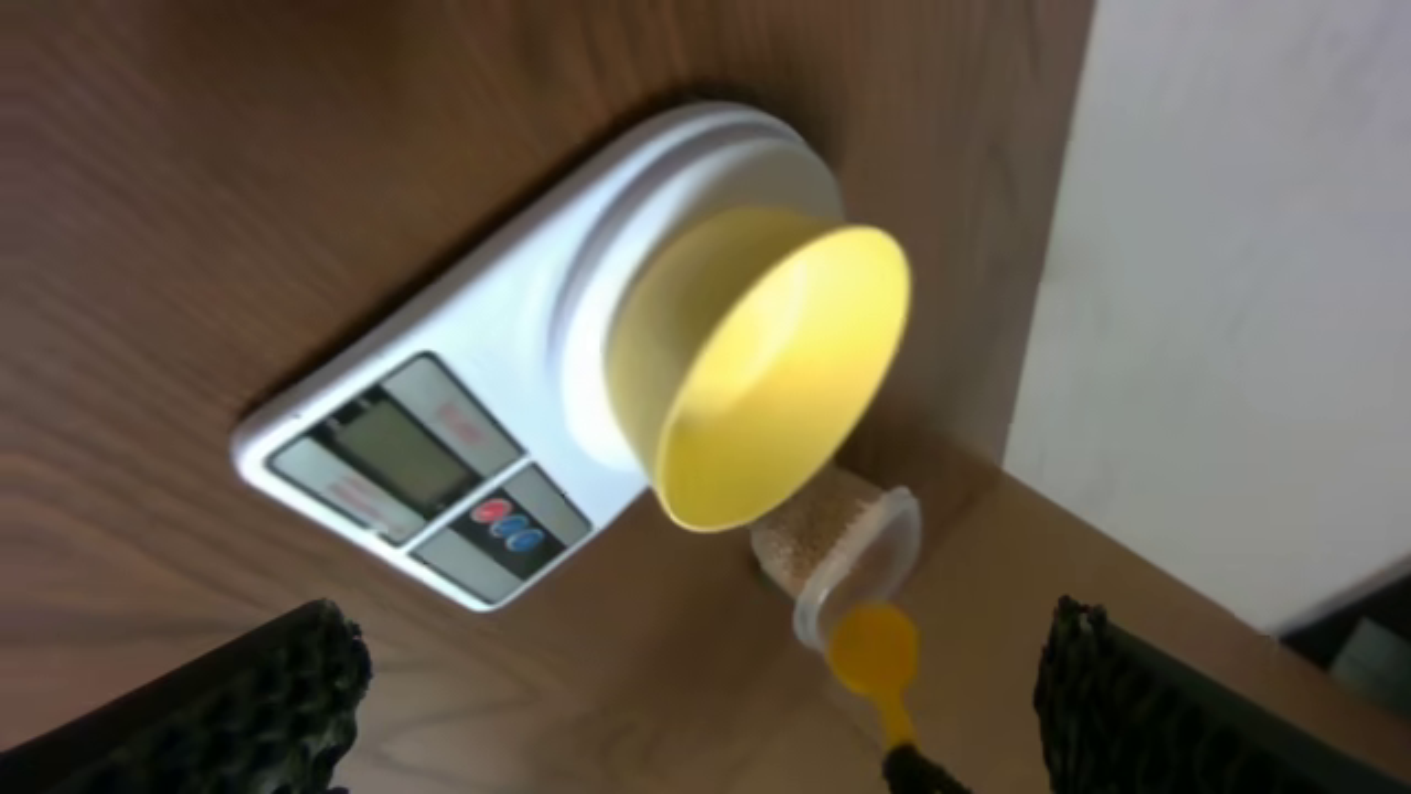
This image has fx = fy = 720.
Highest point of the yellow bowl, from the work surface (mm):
85
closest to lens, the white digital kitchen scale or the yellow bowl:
white digital kitchen scale
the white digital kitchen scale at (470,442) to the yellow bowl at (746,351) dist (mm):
112
